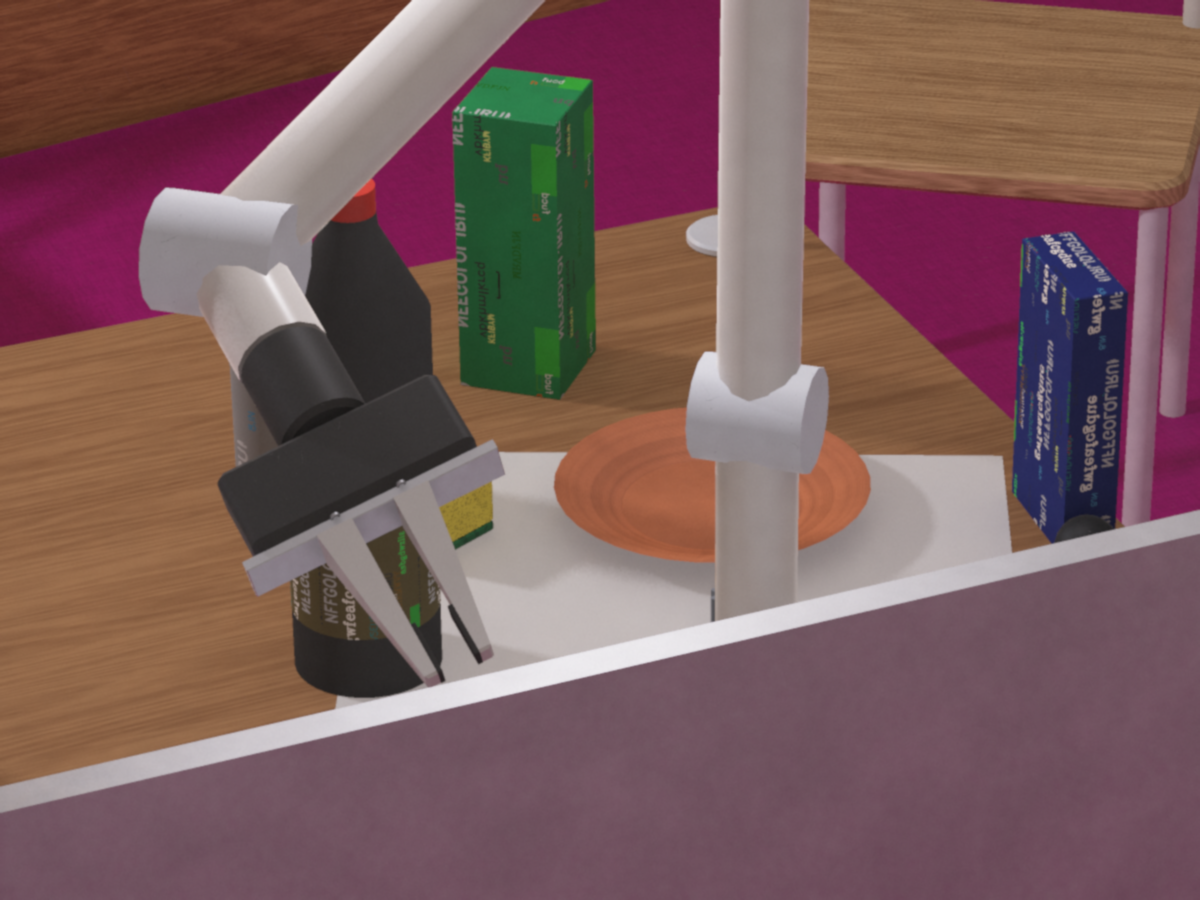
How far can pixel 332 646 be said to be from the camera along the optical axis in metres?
2.513

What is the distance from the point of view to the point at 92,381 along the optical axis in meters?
2.874

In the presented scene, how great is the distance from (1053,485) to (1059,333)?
0.105 m

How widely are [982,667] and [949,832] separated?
0.092 m

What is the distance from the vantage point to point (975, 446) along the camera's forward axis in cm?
278.3

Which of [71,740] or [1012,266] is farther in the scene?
[1012,266]

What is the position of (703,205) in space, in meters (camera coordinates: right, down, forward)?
(0.124, -0.293, 5.176)

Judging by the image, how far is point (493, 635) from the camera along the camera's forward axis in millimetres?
2585

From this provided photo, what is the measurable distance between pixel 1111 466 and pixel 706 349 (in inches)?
14.54

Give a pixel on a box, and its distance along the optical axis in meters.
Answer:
[525, 232], 2.791 meters

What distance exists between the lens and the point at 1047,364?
263.2 cm

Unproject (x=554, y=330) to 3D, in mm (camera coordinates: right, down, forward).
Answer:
(-30, -78, 2819)

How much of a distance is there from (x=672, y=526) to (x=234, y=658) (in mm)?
300

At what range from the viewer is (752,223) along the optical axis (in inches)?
91.96

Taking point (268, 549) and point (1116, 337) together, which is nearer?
point (268, 549)

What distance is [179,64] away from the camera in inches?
212.52

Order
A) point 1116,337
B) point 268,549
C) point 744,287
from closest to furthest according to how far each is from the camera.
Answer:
point 268,549 < point 744,287 < point 1116,337

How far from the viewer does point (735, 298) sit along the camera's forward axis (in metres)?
2.361
